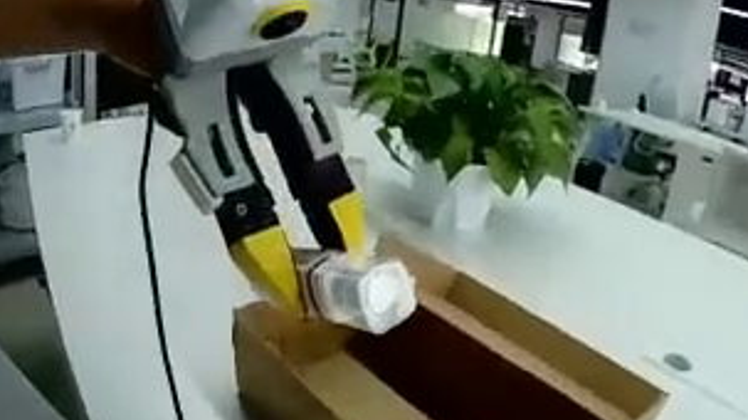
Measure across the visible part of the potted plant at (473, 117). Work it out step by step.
Physical size ≈ 25.9 cm
Edges: (434, 50), (515, 189)
Size in the image = √((515 - 434)² + (189 - 50)²) = 161 px
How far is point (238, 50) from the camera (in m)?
0.20
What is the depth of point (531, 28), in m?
5.62
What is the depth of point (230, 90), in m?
0.23
